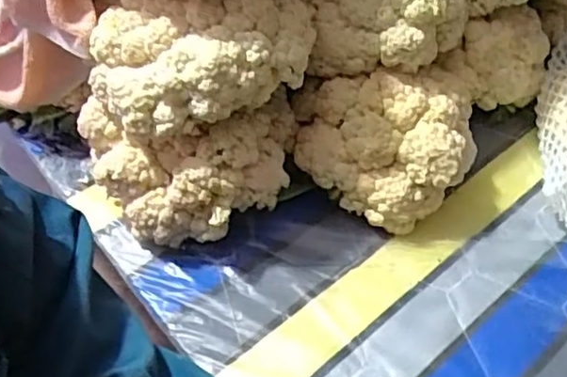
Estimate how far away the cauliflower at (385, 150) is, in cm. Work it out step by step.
Opposite edges: (293, 150), (477, 150)
True span ≈ 17.7 cm
Span in pixels = 477 − 293 = 184 px
Focal length ≈ 640 px
Distance from the camera = focal length × true span ÷ span in pixels = 640 × 17.7 ÷ 184 = 61.6 cm
